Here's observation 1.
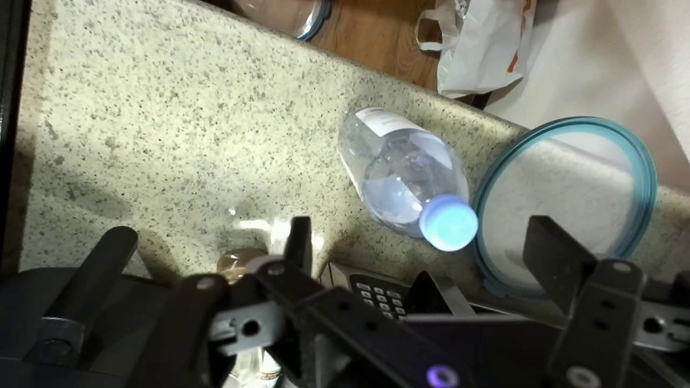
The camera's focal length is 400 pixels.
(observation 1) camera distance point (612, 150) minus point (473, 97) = -27.3 in.
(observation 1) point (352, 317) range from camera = 3.5 in.
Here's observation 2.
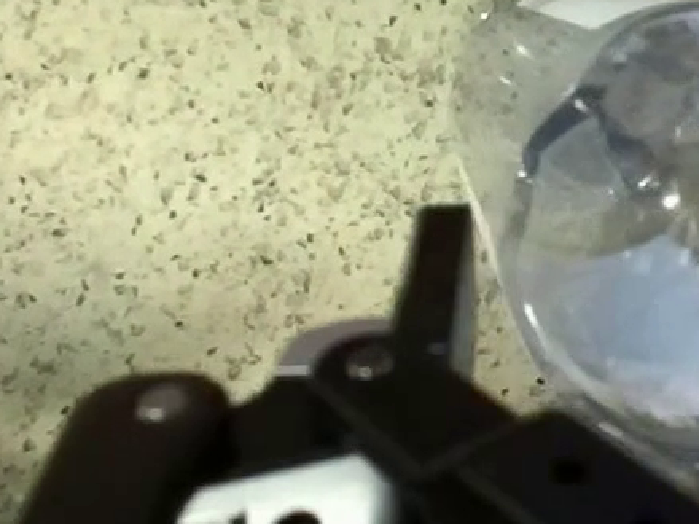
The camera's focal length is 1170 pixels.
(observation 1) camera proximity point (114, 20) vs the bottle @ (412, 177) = The bottle @ (412, 177).
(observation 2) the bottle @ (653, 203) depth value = 6.7 in.
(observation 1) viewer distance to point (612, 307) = 3.6 in.
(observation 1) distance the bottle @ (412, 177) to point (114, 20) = 13.1 in.
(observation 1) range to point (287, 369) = 4.2 in.
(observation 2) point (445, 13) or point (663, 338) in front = Point (663, 338).
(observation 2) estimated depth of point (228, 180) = 14.4 in.
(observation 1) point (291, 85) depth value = 16.9 in.
